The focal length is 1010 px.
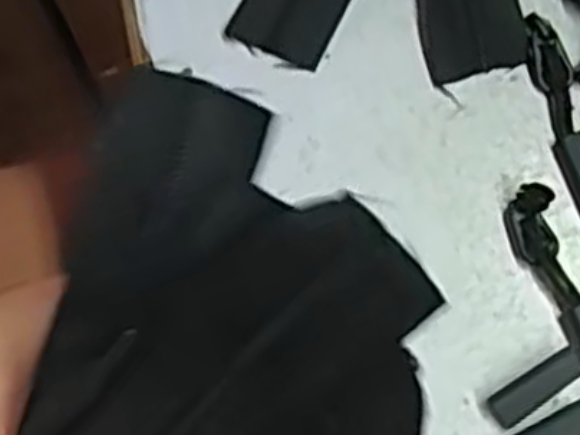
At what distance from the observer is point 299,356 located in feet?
0.509

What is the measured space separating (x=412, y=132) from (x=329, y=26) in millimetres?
36

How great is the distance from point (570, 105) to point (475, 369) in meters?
0.074

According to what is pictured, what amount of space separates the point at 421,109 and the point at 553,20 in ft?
0.143

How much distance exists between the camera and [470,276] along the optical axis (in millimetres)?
251

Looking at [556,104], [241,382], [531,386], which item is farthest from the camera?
[556,104]

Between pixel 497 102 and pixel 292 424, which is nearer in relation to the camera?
pixel 292 424

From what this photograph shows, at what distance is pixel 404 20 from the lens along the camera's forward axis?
26.9 centimetres

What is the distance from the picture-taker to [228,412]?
0.163 metres

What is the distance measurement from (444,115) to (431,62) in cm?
1.5

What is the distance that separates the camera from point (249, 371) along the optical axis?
15.6 centimetres

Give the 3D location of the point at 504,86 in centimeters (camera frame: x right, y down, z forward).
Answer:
(5.7, -3.5, 26.5)

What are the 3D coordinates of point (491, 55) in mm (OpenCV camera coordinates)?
(53, -43, 264)

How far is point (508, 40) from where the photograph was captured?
0.868ft

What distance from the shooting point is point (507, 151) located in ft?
0.853

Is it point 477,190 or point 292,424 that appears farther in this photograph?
point 477,190

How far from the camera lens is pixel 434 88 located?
0.265 metres

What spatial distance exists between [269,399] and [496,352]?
0.338ft

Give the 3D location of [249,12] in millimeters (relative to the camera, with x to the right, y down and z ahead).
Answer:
(-11, -55, 271)

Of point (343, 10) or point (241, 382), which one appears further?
point (343, 10)

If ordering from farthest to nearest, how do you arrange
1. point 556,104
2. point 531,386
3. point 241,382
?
point 556,104, point 531,386, point 241,382

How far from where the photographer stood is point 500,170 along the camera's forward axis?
25.9 centimetres

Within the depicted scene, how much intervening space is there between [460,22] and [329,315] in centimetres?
13.5
